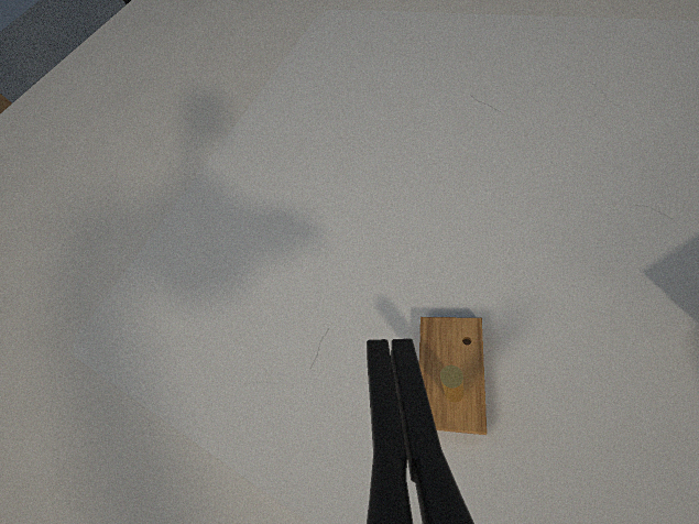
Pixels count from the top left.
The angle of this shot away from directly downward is 32 degrees.
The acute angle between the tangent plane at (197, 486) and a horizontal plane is 0 degrees.
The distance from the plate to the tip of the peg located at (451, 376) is 4 cm.
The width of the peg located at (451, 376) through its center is 1 cm.
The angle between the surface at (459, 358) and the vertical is 90 degrees.
